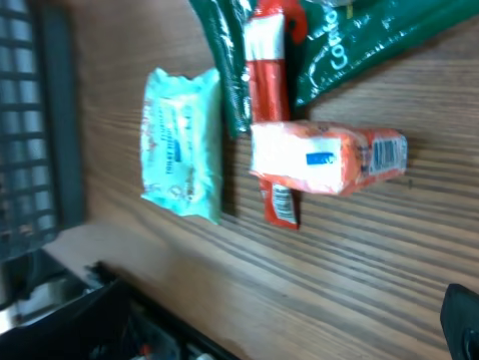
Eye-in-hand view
> Cutting away the image from the top down, is the barcode near column 283, row 200 gone before the green pouch near column 363, row 31?
No
> Suppose a half-photo thumbnail must include the green pouch near column 363, row 31. Which half, right or left, should it show?
Right
> To carry something from the barcode near column 283, row 200 over to the green pouch near column 363, row 31, which direction in the camera image does the arm travel, right or left?
Right
